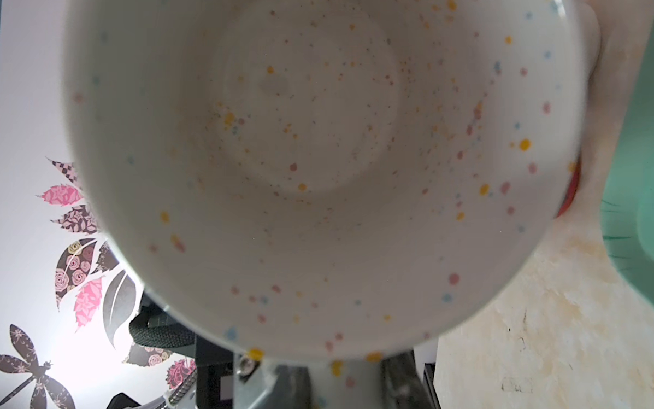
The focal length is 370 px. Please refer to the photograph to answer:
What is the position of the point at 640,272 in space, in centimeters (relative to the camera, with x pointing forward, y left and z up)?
(22.6, -19.7, -3.8)

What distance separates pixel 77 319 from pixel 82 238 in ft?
0.520

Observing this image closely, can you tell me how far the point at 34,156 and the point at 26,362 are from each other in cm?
40.1

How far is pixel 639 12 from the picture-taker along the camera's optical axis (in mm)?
242

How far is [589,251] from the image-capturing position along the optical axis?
0.290 meters

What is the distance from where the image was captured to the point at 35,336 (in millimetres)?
840

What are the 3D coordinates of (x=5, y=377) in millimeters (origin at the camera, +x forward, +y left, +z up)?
(859, 665, -324)

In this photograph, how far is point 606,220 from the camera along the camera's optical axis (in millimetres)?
248

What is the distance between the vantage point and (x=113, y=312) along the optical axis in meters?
0.824

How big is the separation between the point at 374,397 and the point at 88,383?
3.175 ft

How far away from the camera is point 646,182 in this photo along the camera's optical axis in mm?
232

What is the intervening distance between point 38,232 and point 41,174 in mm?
110

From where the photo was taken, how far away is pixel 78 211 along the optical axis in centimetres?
79.0

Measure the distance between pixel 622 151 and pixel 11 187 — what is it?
1.004 m

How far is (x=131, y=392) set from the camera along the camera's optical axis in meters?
0.848

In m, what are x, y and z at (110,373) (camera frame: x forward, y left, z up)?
(0.845, 0.447, -0.317)

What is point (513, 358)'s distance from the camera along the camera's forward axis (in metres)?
0.411
